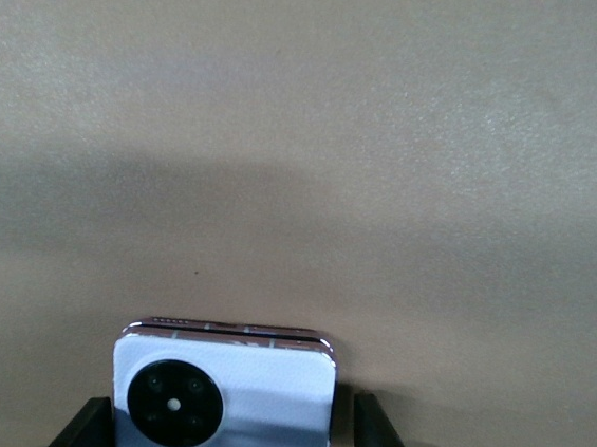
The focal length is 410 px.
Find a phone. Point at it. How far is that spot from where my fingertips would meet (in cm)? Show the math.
Where the fingertips would meet: pixel (234, 403), depth ~ 16.4 cm
Phone: pixel (222, 405), depth ~ 12.6 cm
Ahead = object depth - fingertip depth = 12.6 - 16.4 = -3.8 cm
Right of the fingertips ~ -0.1 cm
Down from the fingertips ~ -1.3 cm
Total distance = sqrt(ahead**2 + right**2 + down**2) = sqrt((-3.8)**2 + (-0.1)**2 + (-1.3)**2) = 4.0 cm
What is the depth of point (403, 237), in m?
0.130
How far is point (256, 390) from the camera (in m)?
0.126
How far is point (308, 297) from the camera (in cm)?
13.6
